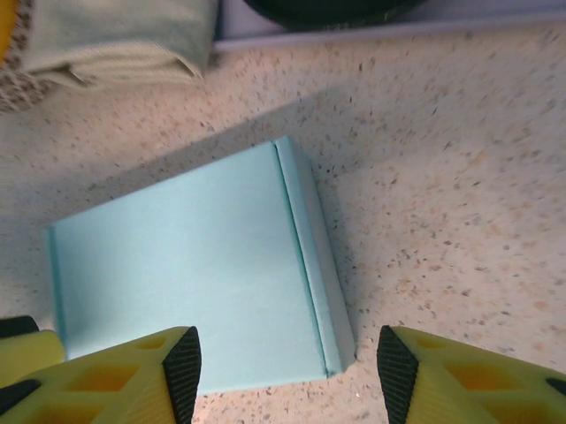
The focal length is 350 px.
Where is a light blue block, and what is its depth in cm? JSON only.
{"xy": [218, 249], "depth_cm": 15.6}
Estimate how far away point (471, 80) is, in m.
0.16
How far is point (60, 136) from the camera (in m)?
0.26
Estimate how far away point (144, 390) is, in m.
0.06
